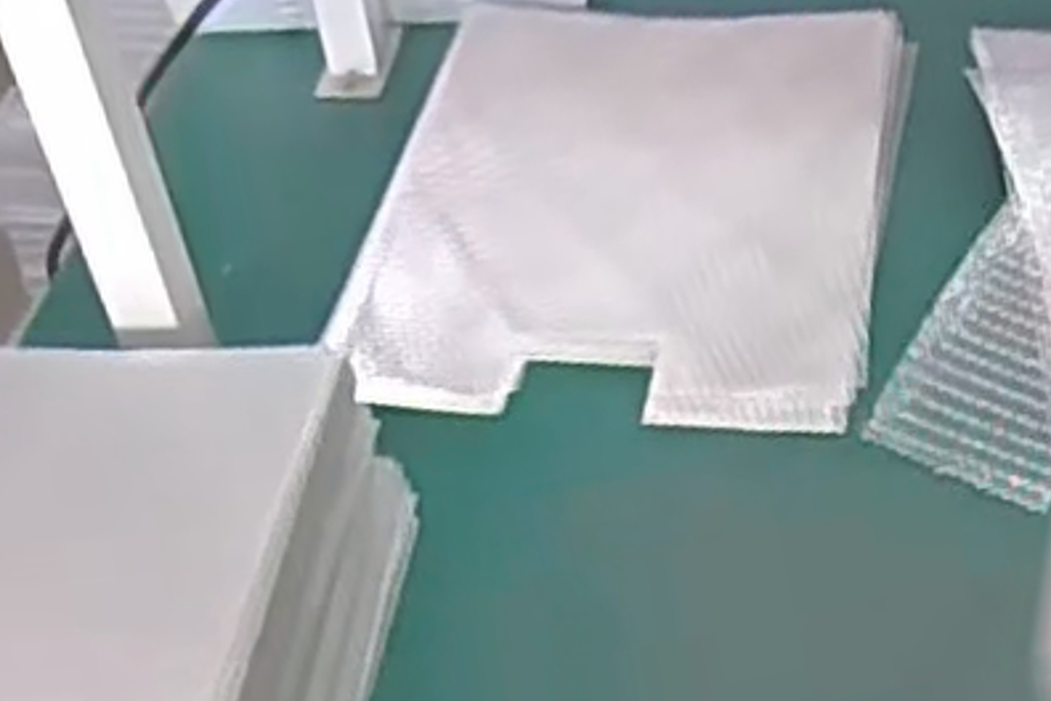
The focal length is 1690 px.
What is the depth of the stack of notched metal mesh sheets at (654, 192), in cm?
90.4
